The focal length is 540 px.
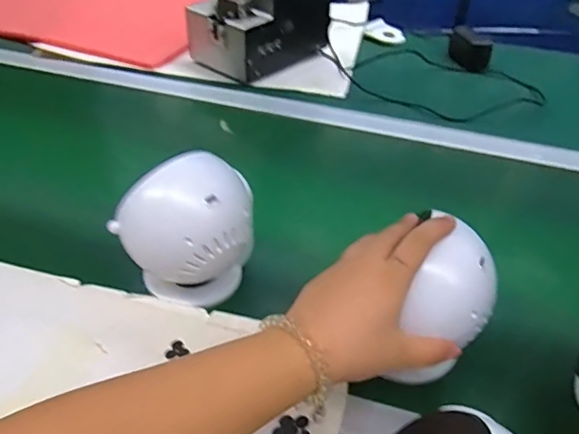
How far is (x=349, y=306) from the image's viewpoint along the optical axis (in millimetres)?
326

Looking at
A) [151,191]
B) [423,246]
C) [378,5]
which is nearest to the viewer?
[423,246]

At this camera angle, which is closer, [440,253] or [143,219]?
[440,253]

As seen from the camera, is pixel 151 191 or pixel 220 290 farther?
pixel 220 290

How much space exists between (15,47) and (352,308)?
793 mm

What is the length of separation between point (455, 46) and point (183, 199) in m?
0.67

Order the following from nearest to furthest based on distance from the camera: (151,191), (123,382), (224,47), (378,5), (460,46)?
(123,382), (151,191), (224,47), (460,46), (378,5)

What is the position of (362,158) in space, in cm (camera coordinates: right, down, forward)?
(12.9, -10.0, 98.3)

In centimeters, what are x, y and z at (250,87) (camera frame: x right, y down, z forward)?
(-5.7, -18.3, 80.5)

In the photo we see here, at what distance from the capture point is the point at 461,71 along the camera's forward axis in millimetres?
879

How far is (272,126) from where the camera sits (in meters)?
0.94

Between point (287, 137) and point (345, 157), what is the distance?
0.11 metres

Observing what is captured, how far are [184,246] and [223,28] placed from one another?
1.569 ft

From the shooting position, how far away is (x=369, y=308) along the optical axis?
32.5 cm

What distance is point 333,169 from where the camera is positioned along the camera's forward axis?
99.7cm

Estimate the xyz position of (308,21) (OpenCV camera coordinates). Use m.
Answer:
(0.028, -0.289, 0.858)

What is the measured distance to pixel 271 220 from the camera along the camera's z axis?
41.71 inches

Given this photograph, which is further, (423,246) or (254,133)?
(254,133)

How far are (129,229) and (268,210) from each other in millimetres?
641

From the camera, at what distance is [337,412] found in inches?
15.07

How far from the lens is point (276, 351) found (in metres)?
0.29

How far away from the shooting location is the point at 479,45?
2.857 ft

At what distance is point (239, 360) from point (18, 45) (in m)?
0.79
